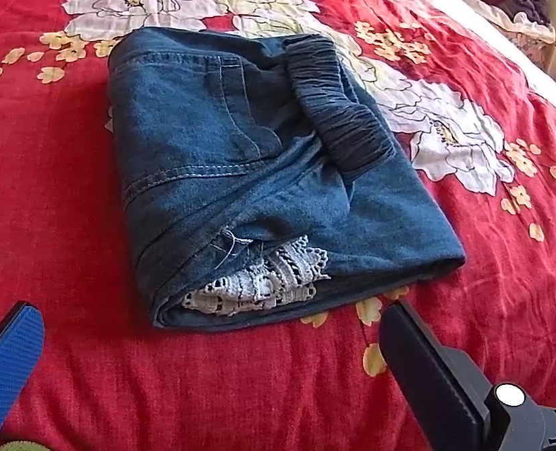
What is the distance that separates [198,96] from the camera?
230mm

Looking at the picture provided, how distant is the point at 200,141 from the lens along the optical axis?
20.1 centimetres

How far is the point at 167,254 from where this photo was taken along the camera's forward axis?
6.50 inches

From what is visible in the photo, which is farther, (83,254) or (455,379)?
(83,254)

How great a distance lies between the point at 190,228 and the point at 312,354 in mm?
91

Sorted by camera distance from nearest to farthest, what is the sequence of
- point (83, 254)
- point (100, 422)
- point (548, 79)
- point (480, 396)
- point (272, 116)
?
point (480, 396) → point (100, 422) → point (83, 254) → point (272, 116) → point (548, 79)

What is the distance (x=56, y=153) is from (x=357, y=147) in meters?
0.18

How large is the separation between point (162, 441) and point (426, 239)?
0.583 feet

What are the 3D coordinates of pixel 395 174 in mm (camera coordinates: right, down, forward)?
(78, -32, 264)

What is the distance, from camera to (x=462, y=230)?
0.26 meters

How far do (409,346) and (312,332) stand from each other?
11.1 cm

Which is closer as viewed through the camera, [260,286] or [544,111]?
[260,286]

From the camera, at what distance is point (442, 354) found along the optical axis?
89 millimetres

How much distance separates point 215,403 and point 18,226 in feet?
0.46

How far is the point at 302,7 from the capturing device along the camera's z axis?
0.44 metres

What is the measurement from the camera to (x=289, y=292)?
0.20m

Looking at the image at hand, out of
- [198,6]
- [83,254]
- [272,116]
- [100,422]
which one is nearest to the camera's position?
[100,422]

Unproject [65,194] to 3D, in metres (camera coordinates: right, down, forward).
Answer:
(-0.119, -0.016, 0.212)

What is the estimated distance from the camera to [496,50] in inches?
20.21

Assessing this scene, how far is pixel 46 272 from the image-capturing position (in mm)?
184

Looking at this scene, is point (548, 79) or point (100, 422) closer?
point (100, 422)

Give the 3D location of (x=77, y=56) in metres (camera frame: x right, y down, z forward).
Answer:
(-0.160, -0.137, 0.289)

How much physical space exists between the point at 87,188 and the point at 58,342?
0.298 feet
